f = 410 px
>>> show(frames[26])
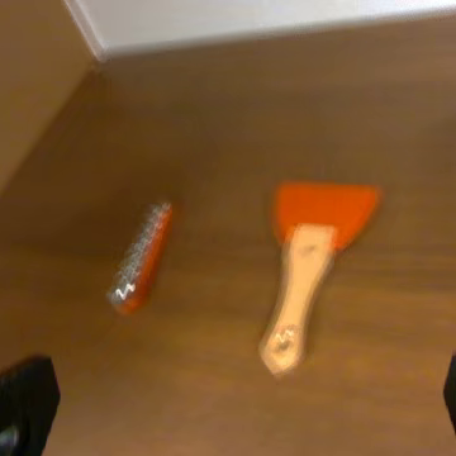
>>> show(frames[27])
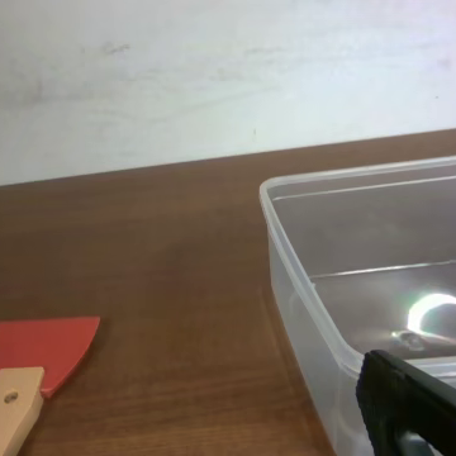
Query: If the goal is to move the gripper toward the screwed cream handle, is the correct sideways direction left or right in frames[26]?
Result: Right.
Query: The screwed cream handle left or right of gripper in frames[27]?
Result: Left.
